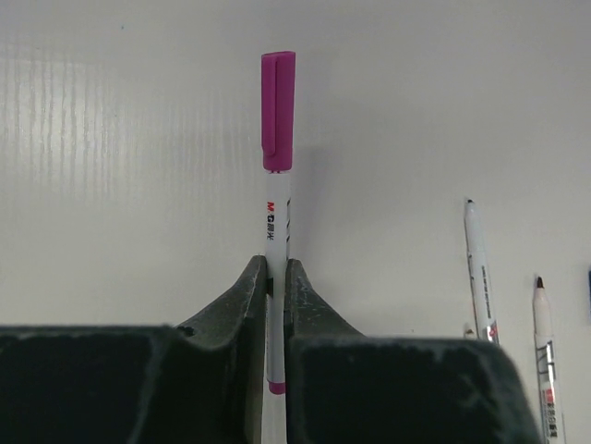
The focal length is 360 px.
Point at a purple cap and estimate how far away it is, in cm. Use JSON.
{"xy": [278, 65], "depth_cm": 11.8}
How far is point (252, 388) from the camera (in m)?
0.11
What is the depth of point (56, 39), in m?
0.17
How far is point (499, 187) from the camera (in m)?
0.22
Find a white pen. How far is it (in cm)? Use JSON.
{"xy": [548, 421], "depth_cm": 2.9}
